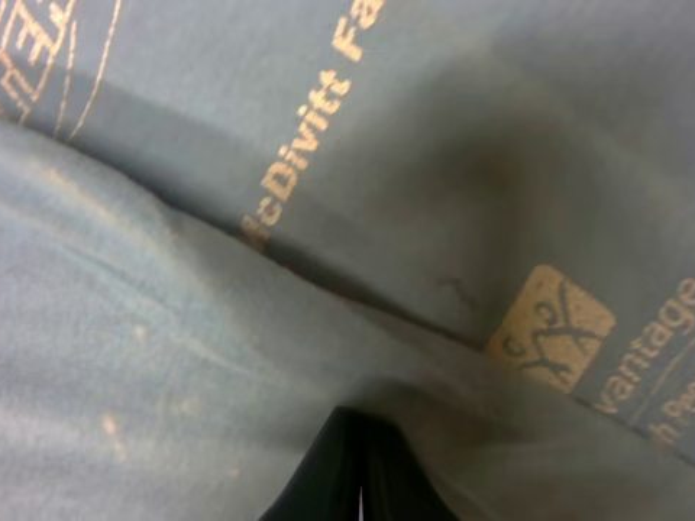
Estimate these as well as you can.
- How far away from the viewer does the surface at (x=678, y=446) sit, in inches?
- 3.3 inches
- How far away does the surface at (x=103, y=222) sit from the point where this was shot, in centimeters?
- 10.1 centimeters
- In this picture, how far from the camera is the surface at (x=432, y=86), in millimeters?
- 85 millimeters
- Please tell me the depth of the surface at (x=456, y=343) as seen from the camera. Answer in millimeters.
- 90 millimeters
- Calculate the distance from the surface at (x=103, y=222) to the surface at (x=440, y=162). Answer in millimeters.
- 72 millimeters
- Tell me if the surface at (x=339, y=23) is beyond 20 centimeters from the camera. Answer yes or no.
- no
